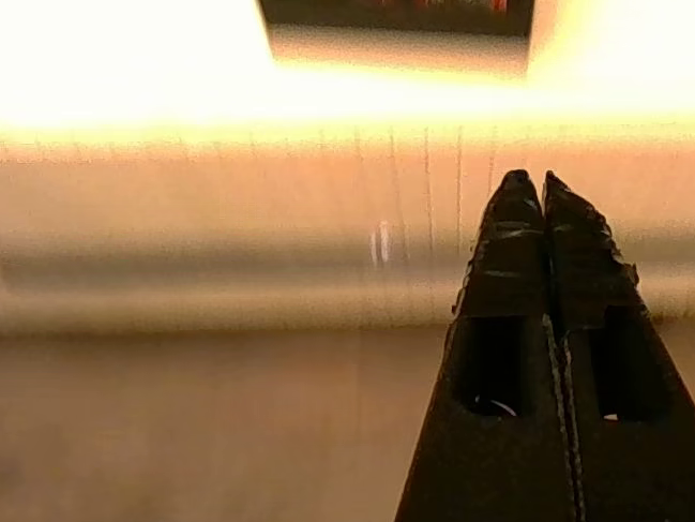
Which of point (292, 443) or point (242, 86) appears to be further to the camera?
point (292, 443)

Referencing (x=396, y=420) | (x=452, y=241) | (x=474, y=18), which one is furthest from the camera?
(x=396, y=420)

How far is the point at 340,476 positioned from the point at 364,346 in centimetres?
14.3

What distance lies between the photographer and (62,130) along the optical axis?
1.442ft

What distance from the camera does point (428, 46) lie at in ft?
1.328

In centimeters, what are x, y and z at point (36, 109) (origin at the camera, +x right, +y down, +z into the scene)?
(-18.2, -9.1, 44.6)

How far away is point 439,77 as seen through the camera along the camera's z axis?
40.3 cm

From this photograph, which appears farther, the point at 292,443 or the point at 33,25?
the point at 292,443

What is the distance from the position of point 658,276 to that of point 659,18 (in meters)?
0.279

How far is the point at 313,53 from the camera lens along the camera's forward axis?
42.3 centimetres

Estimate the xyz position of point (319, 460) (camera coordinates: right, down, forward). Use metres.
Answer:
(-0.026, 0.212, 0.758)

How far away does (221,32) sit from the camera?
0.442 metres

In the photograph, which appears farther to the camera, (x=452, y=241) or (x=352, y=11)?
(x=452, y=241)

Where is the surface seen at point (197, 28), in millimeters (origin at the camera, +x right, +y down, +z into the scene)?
(-91, -145, 447)

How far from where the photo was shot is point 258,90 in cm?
42.2

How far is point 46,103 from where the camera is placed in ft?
1.467

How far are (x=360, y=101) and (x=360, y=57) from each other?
28 mm

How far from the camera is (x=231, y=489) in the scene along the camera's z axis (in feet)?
2.506

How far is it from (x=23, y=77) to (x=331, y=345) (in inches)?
17.58

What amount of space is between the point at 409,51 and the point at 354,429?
0.470 metres

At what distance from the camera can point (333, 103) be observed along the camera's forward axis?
0.412 metres

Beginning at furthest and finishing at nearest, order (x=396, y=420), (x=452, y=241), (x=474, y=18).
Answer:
(x=396, y=420), (x=452, y=241), (x=474, y=18)
